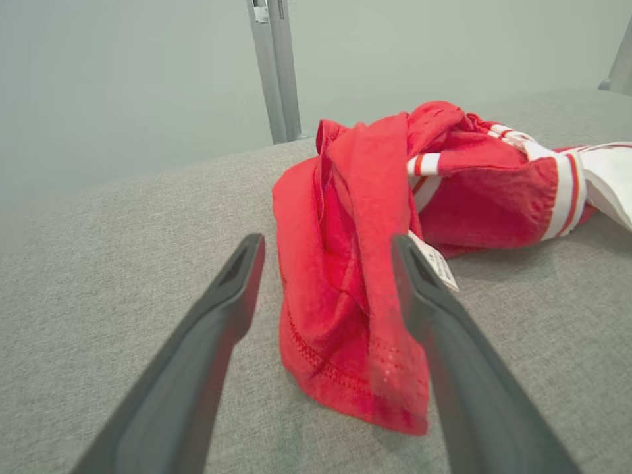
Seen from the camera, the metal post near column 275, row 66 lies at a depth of 61.5 centimetres.
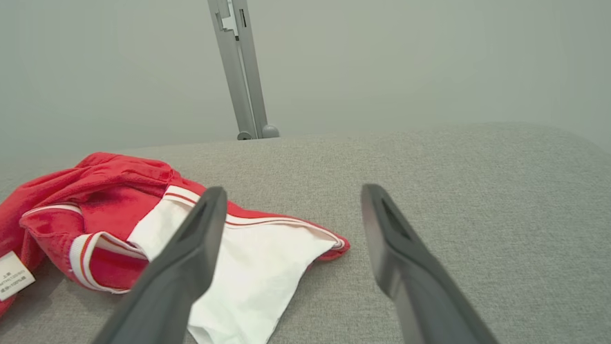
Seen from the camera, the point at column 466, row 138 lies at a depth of 44.0 centimetres.
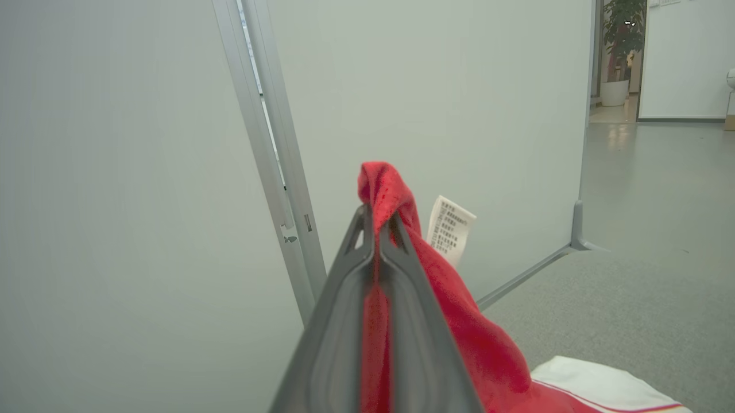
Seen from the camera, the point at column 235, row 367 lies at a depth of 50.8 centimetres.
